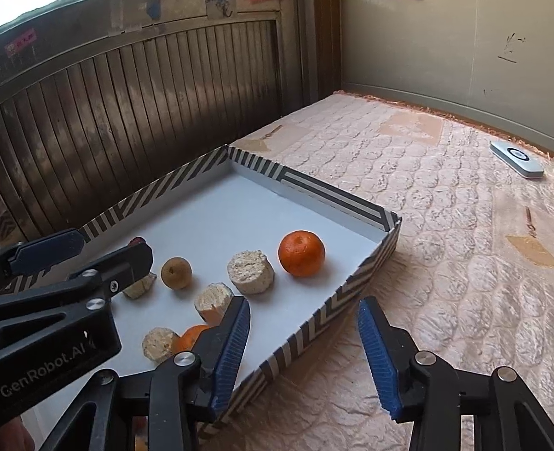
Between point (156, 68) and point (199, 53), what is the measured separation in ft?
0.310

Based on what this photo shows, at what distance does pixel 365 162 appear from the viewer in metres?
0.342

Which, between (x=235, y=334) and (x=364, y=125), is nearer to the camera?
(x=235, y=334)

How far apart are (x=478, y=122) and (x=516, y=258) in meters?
0.420

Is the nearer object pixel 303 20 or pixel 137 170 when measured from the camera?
pixel 137 170

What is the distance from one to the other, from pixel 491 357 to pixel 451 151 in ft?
1.047

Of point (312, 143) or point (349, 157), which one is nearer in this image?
point (349, 157)

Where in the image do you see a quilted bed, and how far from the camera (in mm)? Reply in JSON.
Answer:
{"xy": [459, 227], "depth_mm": 237}

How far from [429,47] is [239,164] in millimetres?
621

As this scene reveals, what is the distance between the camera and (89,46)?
0.268m

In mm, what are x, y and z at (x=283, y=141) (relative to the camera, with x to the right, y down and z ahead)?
(8, -124, 408)

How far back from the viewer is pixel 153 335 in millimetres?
167

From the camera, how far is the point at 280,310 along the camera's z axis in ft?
0.632

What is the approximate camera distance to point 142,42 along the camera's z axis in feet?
1.115

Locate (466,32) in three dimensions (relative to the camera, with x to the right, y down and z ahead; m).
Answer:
(0.452, -0.485, 0.457)

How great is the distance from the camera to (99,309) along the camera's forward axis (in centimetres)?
7.3

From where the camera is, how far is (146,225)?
0.282 m

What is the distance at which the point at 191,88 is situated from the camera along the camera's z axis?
17.94 inches
